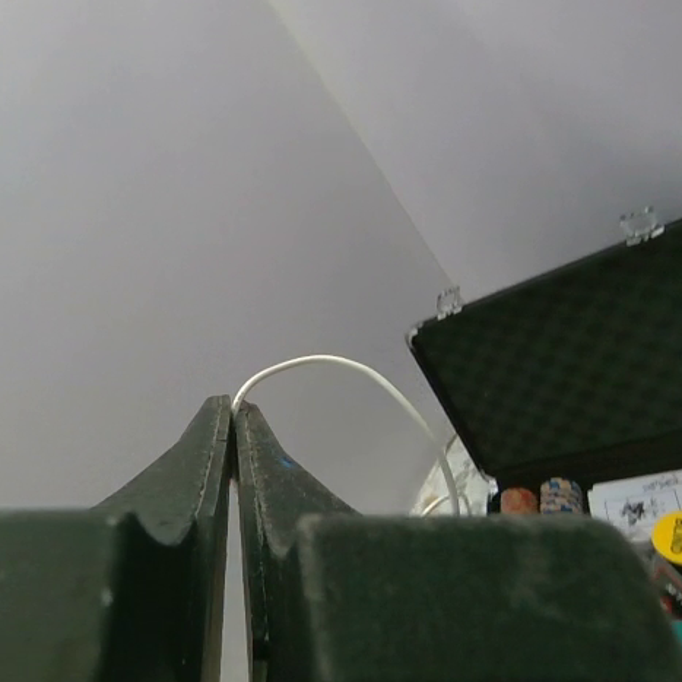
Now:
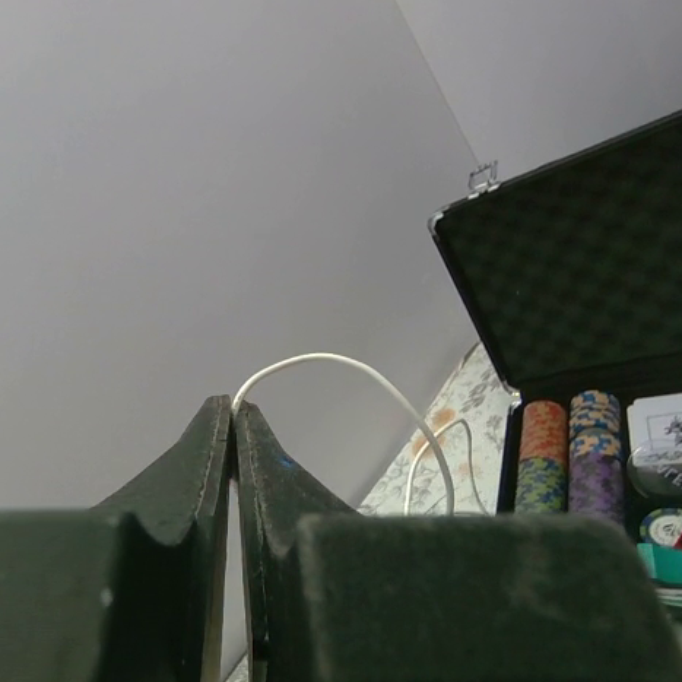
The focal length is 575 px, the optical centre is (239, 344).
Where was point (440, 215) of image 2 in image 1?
[415, 331]
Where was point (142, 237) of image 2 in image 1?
[161, 356]
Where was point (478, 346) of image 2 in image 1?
[456, 439]
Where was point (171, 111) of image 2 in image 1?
[183, 249]
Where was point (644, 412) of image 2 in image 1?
[602, 496]
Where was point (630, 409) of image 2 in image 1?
[590, 494]
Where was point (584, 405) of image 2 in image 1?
[551, 491]
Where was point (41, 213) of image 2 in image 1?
[76, 341]
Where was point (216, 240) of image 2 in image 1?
[224, 355]
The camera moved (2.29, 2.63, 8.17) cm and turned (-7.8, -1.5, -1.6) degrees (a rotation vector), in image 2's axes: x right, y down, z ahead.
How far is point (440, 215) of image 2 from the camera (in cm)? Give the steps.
Match in image 1: (415, 331)
Lens distortion: small
Corrected for the turn = (415, 331) rotated by (7.8, 1.5, 1.6) degrees = (435, 257)
Disparity in y = 257 − 215 = 42 px
Pixels from centre = 257 − 344 = -87 px
Depth = (focal length × move down − pixels from centre × move ahead) ÷ disparity = (575 × 2.63 − (-87) × 8.17) ÷ 42 = (1512.25 − (-710.79)) ÷ 42 = 2223.04 ÷ 42 = 52.9 cm
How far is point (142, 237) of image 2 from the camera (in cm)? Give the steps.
Match in image 1: (161, 356)
Lens distortion: small
Corrected for the turn = (161, 356) rotated by (7.8, 1.5, 1.6) degrees = (177, 276)
Disparity in y = 276 − 237 = 39 px
Pixels from centre = 276 − 344 = -68 px
Depth = (focal length × move down − pixels from centre × move ahead) ÷ disparity = (575 × 2.63 − (-68) × 8.17) ÷ 39 = (1512.25 − (-555.56)) ÷ 39 = 2067.81 ÷ 39 = 53.0 cm
